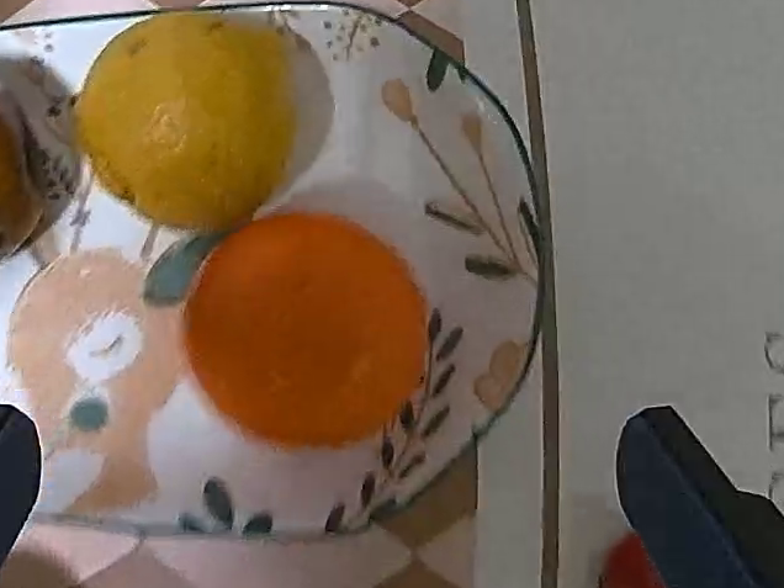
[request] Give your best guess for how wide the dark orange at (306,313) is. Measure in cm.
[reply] Roughly 5.8 centimetres.
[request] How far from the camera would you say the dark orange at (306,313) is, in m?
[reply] Roughly 0.175 metres.
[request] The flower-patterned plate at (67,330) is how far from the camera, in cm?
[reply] Roughly 22.9 centimetres.
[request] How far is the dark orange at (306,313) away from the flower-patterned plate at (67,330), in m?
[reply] Roughly 0.095 metres.
